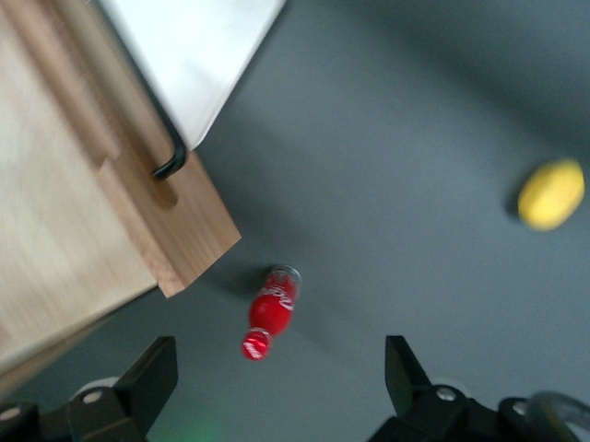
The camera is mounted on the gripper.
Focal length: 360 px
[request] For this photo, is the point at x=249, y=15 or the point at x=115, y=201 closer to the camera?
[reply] the point at x=115, y=201
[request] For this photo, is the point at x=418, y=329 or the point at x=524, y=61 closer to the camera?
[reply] the point at x=524, y=61
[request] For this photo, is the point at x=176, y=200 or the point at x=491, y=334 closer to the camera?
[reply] the point at x=176, y=200
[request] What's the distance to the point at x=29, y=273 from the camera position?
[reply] 13.6 inches
